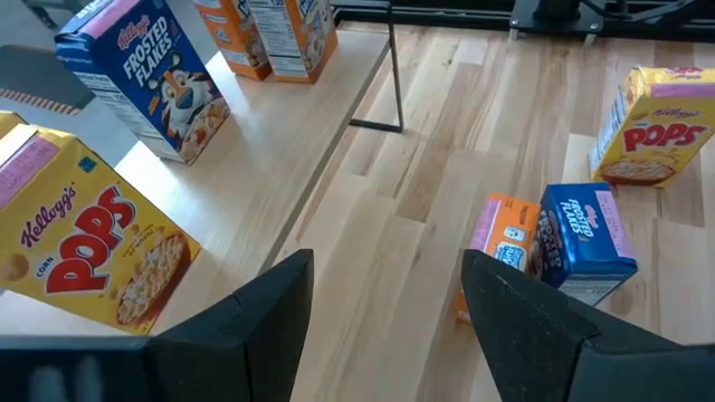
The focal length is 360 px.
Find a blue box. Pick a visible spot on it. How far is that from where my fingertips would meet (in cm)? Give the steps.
Where the fingertips would meet: at (393, 267), depth ≈ 11.0 cm
Blue box: at (146, 73), depth ≈ 26.4 cm
Forward = object depth − fingertip depth = 26.4 − 11.0 = 15.4 cm
Right of the fingertips ≈ -16.7 cm
Down from the fingertips ≈ -11.5 cm
Straight-line distance = √(forward² + right² + down²) = √(15.4² + (-16.7)² + (-11.5)²) = 25.5 cm
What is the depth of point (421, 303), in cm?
36.8
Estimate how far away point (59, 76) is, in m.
2.46
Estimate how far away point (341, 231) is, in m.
0.43
